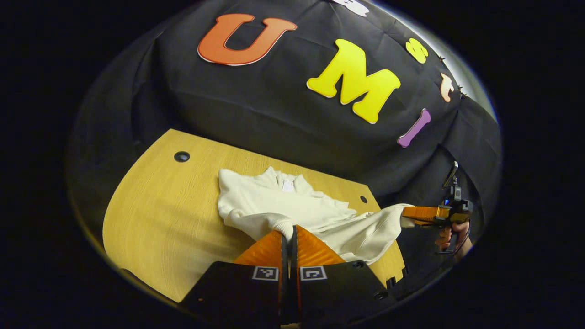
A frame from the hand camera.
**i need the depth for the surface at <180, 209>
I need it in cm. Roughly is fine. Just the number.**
25

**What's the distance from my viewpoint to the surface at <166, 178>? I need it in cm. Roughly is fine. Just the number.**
28

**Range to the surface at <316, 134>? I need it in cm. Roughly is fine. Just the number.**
57

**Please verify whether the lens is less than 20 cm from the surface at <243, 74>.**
Nope

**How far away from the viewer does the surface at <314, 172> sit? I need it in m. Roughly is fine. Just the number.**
0.65

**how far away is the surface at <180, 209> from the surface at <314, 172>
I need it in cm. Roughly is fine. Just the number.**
54

